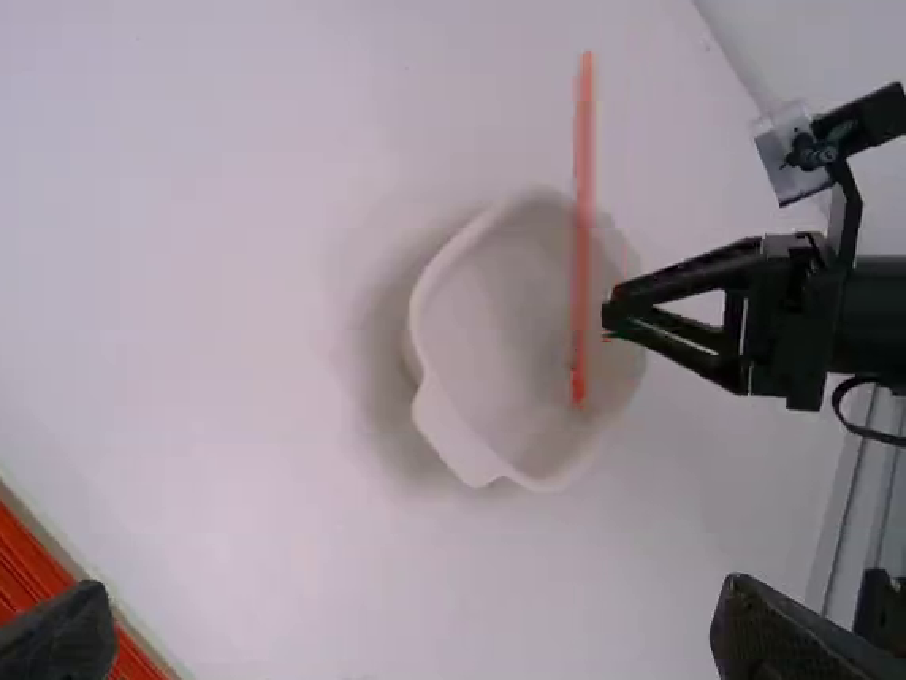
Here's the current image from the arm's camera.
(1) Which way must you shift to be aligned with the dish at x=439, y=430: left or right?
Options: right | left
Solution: right
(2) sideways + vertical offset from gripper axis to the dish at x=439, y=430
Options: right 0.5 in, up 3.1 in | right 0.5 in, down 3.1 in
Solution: right 0.5 in, down 3.1 in
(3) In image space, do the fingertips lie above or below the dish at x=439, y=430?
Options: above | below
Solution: below
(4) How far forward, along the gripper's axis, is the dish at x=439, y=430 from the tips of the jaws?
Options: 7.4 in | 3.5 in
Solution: 7.4 in
